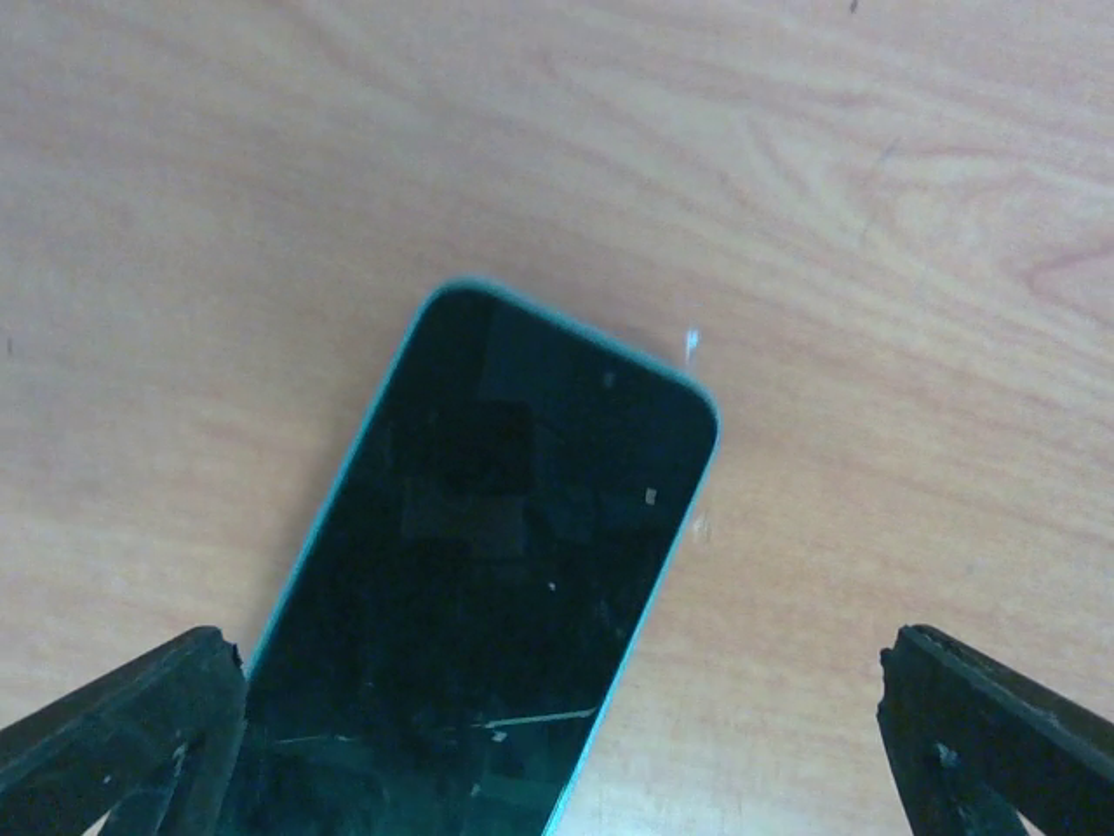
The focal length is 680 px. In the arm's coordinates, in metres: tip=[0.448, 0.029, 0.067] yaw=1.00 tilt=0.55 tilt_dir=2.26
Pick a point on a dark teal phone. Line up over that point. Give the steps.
Dark teal phone: at (436, 669)
Spot straight below the gripper: (518, 608)
Offset right in the image ≈ -0.017 m
Offset up in the image ≈ -0.012 m
Image right, in the arm's axes = (cos(yaw), sin(yaw)) = (cos(1.00), sin(1.00)) = (0.540, 0.841)
Image up, in the arm's axes = (-sin(yaw), cos(yaw)) = (-0.841, 0.540)
Move = offset right × image right + offset up × image up = -0.017 × (0.540, 0.841) + (-0.012) × (-0.841, 0.540) = (0.001, -0.021) m
New position = tip + move = (0.448, 0.029) + (0.001, -0.021) = (0.449, 0.008) m
Distance to move = √(0.001² + (-0.021)²) = 0.021 m
Lined up before moving (within 0.02 m)? 0.021 ≥ 0.02, so no
